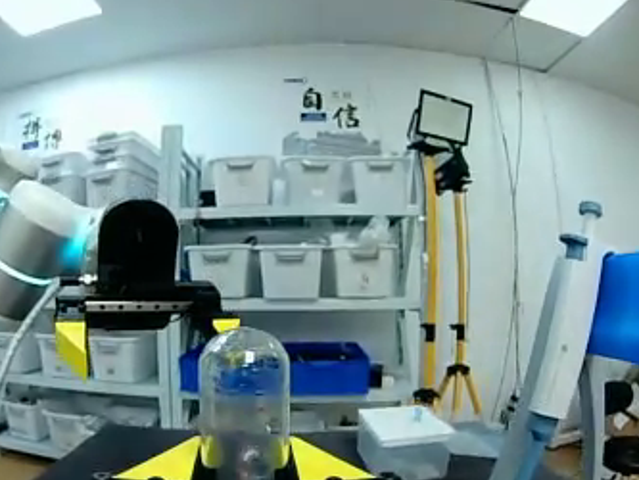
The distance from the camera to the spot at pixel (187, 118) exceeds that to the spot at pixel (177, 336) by 2 ft.
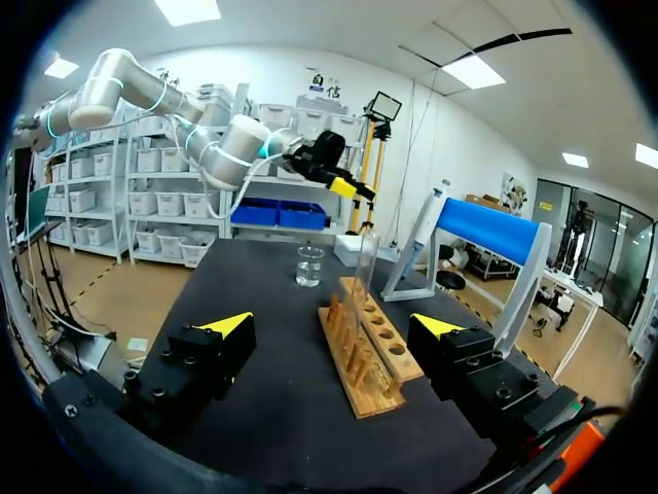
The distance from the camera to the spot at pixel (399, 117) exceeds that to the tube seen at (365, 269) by 7 ft.
